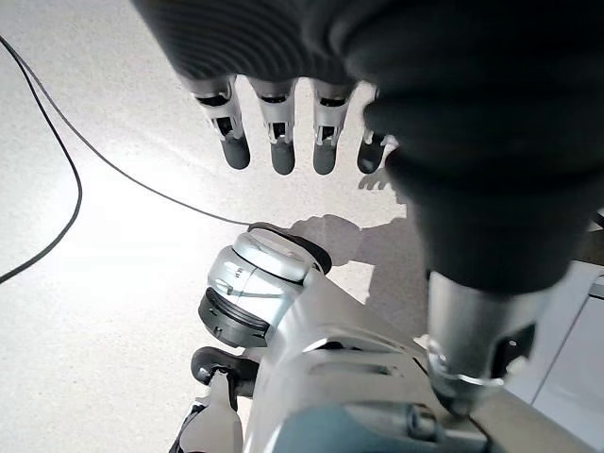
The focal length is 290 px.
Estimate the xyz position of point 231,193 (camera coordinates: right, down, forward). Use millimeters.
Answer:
(-144, -127, 637)

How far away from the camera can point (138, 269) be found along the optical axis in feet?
2.05

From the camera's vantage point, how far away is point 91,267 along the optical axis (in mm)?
616

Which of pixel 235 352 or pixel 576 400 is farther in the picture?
pixel 235 352

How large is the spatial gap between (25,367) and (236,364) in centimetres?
44.0

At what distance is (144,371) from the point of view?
0.64 metres

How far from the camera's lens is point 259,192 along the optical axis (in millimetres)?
647

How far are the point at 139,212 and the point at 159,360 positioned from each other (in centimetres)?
32.4

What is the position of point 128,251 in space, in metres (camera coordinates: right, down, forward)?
(-0.358, 0.000, 0.621)

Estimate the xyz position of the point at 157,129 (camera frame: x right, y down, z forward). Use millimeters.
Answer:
(-291, -254, 608)

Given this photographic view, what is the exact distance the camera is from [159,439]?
0.65 meters

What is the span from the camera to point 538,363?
0.57 metres

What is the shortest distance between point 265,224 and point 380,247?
286 millimetres

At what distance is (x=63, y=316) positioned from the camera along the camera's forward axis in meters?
0.62

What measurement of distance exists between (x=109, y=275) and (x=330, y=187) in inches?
20.52

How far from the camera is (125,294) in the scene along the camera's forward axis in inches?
24.60

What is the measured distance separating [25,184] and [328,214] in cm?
62.6

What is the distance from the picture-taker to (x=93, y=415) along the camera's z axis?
0.64 m

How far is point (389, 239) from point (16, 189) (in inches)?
31.36
